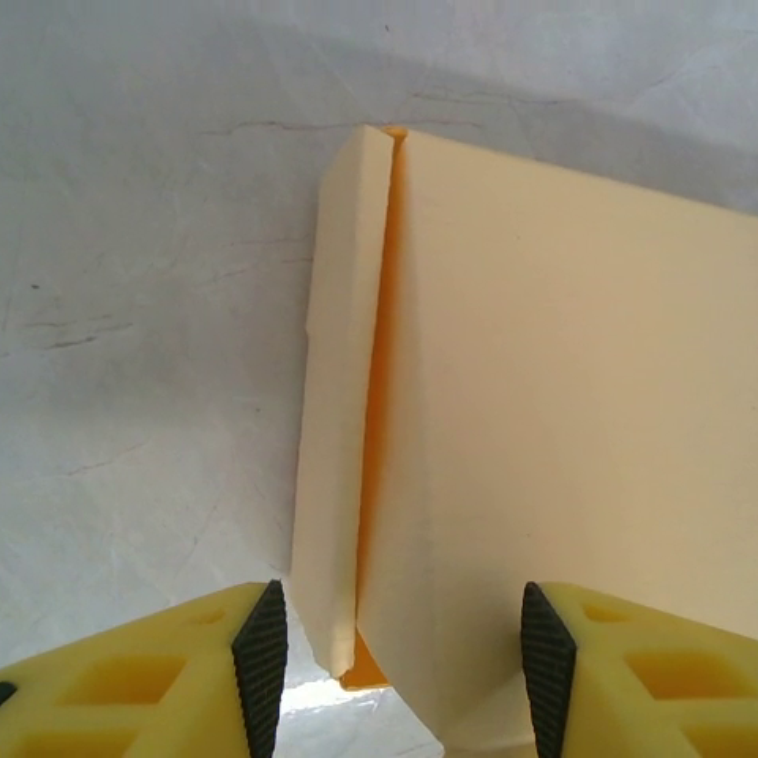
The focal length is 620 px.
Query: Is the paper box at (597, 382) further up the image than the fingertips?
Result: Yes.
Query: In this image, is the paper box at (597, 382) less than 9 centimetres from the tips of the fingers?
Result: Yes.
